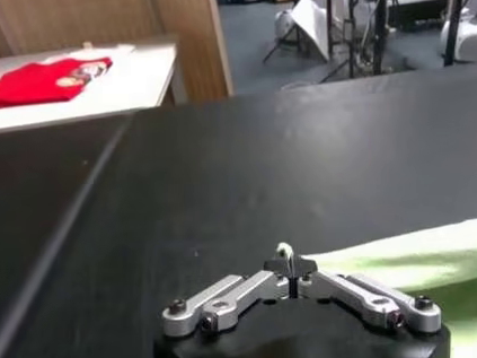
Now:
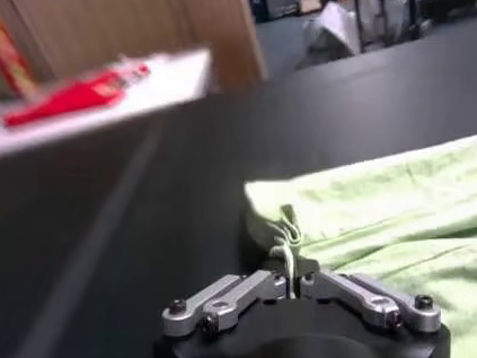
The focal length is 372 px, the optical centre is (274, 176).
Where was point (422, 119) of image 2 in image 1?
[350, 162]
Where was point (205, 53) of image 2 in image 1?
[171, 49]
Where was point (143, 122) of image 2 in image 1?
[102, 125]
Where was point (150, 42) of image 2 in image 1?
[114, 24]
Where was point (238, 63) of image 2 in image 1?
[203, 61]
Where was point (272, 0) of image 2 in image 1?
out of view
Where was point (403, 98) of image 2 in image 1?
[339, 138]
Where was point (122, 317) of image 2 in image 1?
[71, 329]
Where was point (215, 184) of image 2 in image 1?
[165, 205]
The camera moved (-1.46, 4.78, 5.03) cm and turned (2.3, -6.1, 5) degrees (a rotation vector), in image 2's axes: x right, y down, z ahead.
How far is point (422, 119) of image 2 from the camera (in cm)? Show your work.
Match in image 1: (350, 162)
Lens distortion: small
Corrected for the turn = (350, 162) rotated by (-2.3, 6.1, -5) degrees = (391, 168)
Parallax in y = 168 - 119 = 49 px
Pixels from centre = 168 - 176 = -8 px
Depth = (focal length * move down - pixels from centre * move ahead) / parallax = (372 * 4.78 - (-8) * 5.03) / 49 = (1778.16 - (-40.24)) / 49 = 1818.4 / 49 = 37.1 cm
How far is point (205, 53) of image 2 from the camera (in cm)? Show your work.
Match in image 1: (171, 49)
Lens distortion: small
Corrected for the turn = (171, 49) rotated by (-2.3, 6.1, -5) degrees = (204, 76)
Parallax in y = 76 - 53 = 23 px
Pixels from centre = 76 - 176 = -100 px
Depth = (focal length * move down - pixels from centre * move ahead) / parallax = (372 * 4.78 - (-100) * 5.03) / 23 = (1778.16 - (-503)) / 23 = 2281.16 / 23 = 99.2 cm
